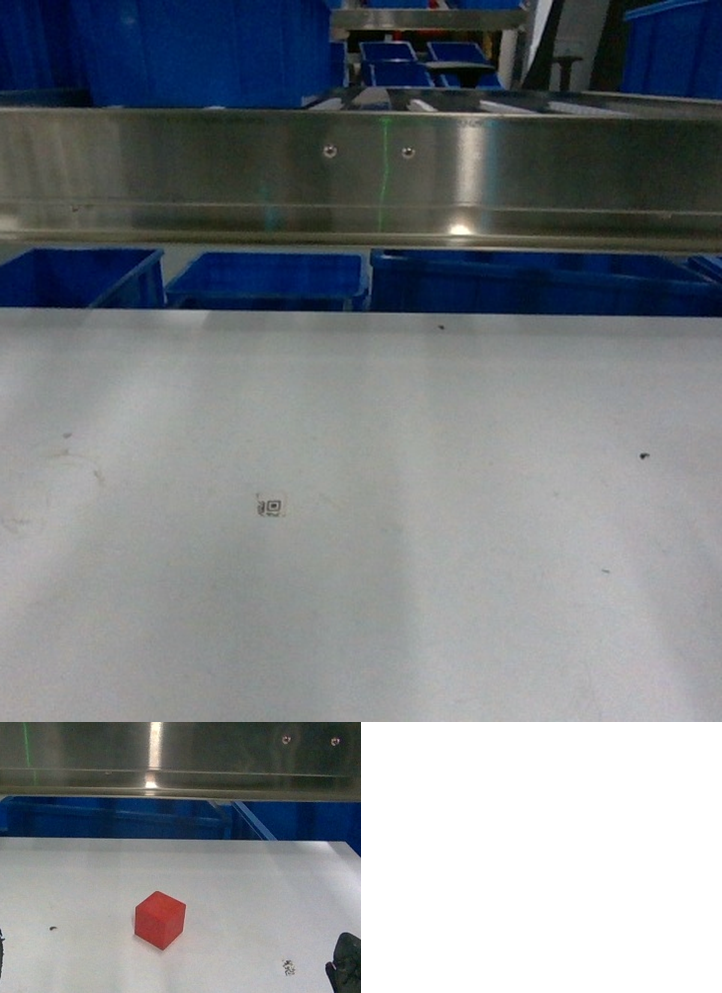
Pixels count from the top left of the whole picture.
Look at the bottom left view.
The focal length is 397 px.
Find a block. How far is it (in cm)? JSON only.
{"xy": [159, 919], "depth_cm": 35.9}
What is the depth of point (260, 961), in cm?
36.0
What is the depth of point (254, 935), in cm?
38.9
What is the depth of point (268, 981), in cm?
34.0
